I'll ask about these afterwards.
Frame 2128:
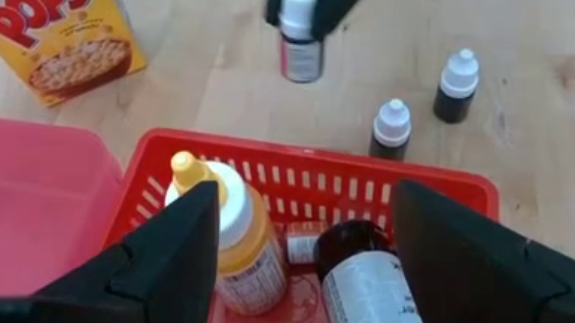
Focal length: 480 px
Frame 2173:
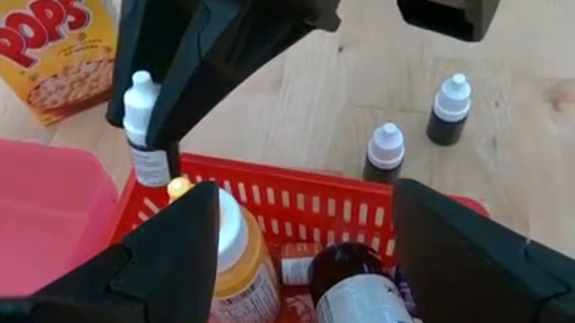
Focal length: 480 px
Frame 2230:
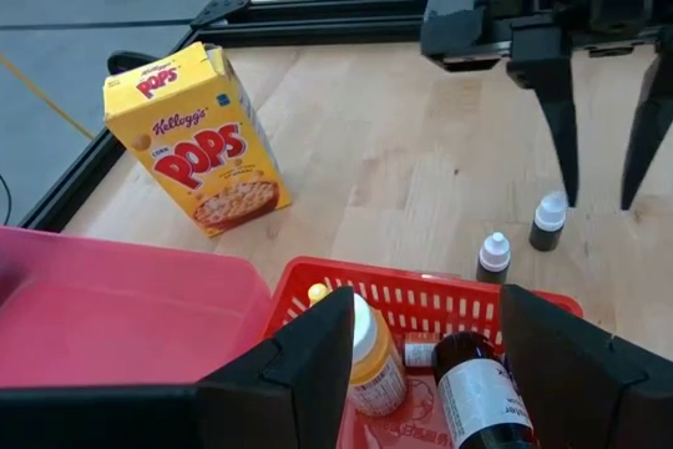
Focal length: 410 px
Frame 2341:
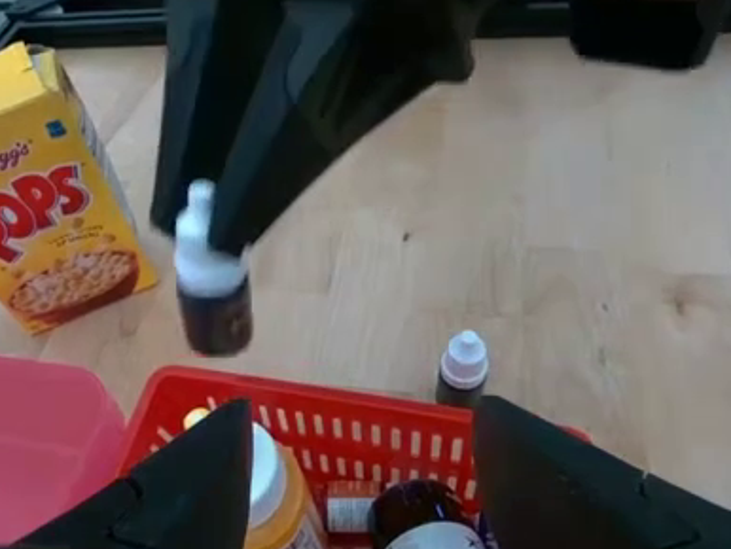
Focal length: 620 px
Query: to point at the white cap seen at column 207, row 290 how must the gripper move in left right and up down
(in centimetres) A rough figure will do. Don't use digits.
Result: three centimetres left, then one centimetre up
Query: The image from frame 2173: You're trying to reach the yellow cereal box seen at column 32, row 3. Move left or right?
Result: left
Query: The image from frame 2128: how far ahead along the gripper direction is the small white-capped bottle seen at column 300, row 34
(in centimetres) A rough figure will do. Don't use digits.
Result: nine centimetres
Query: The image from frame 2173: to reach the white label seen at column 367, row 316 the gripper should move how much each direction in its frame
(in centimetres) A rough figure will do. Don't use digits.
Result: three centimetres right, then seven centimetres down, then four centimetres forward
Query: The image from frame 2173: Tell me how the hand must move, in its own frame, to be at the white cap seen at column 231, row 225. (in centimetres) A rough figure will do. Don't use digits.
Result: two centimetres left, then three centimetres down, then four centimetres forward
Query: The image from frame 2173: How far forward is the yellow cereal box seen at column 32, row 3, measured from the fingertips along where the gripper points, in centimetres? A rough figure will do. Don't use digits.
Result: sixteen centimetres
